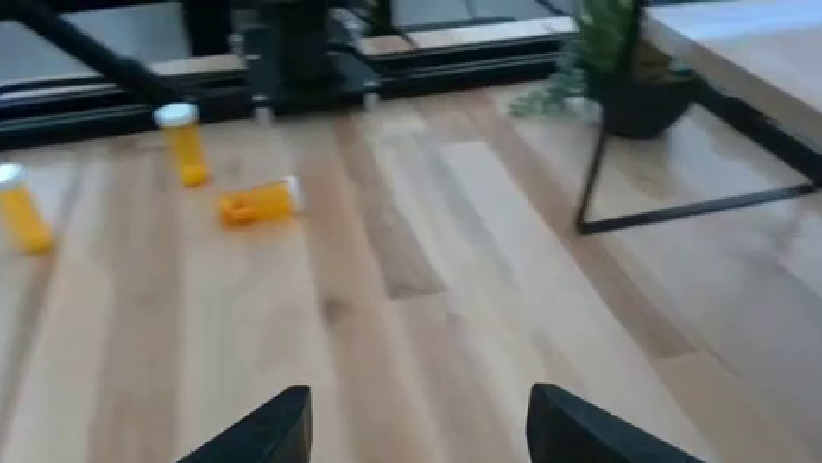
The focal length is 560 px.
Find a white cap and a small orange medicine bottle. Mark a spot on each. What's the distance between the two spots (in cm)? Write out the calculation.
White cap: at (0, 175), depth ≈ 37.3 cm
Small orange medicine bottle: at (177, 118), depth ≈ 42.9 cm
Offset in the image plane ≈ 11.6 cm
Depth offset = 42.9 − 37.3 = 5.6 cm
Distance = √(offset in the image plane² + depth offset²) = √(11.6² + 5.6²) = 12.9 cm
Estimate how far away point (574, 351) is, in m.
0.33
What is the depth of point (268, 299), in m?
0.37
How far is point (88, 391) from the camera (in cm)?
31.7
